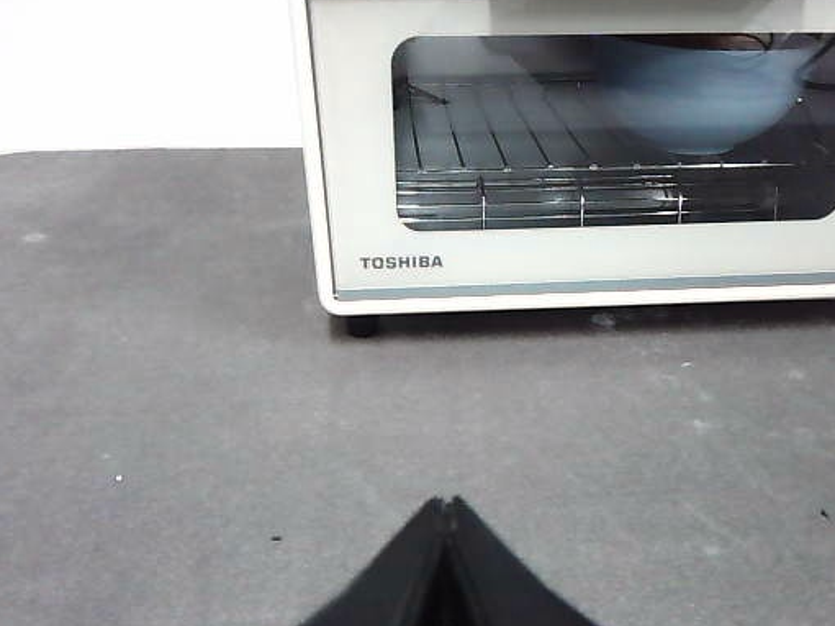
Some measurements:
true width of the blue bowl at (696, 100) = 5 cm
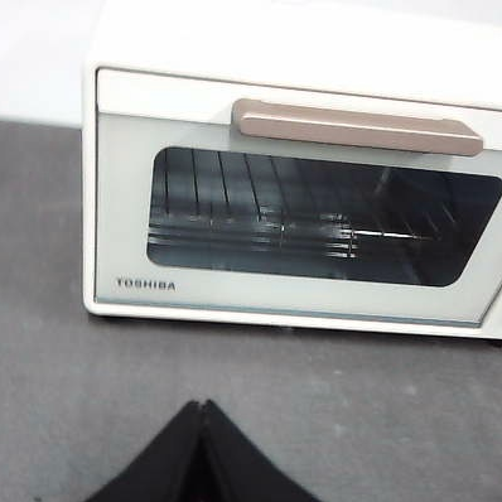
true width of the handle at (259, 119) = 2 cm
